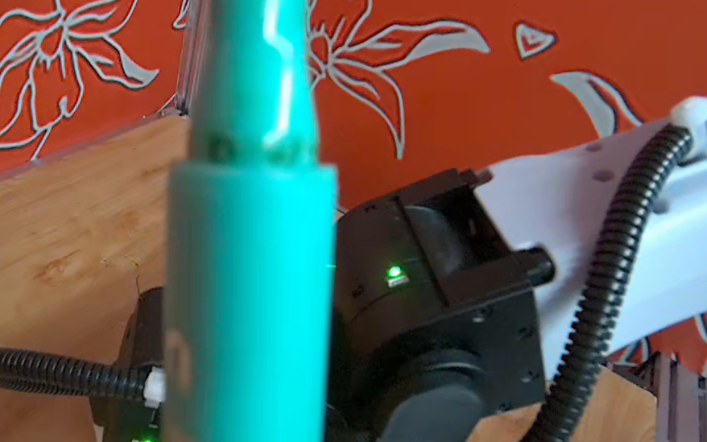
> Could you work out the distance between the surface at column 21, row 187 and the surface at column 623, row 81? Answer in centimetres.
67.4 cm
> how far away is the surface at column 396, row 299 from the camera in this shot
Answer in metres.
0.196 m
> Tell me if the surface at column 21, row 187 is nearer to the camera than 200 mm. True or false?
false
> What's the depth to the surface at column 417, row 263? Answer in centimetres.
20.5 cm
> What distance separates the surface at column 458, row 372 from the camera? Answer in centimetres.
18.8 cm
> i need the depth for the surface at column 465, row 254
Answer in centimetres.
21.1 cm
